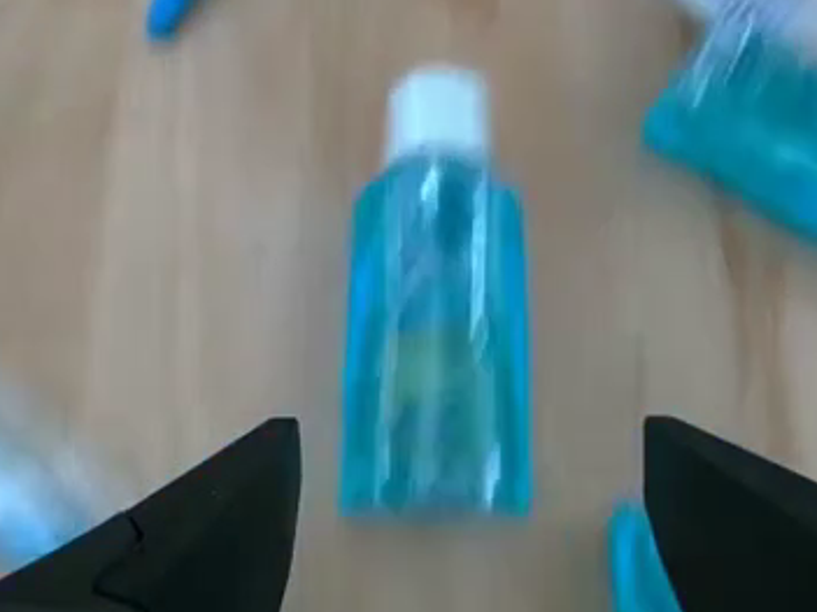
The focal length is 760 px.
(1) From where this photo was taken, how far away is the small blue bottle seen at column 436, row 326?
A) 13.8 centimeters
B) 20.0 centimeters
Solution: A
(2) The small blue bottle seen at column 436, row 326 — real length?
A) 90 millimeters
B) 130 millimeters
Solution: A
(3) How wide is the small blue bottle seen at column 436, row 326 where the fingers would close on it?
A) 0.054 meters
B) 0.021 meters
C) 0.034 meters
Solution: C
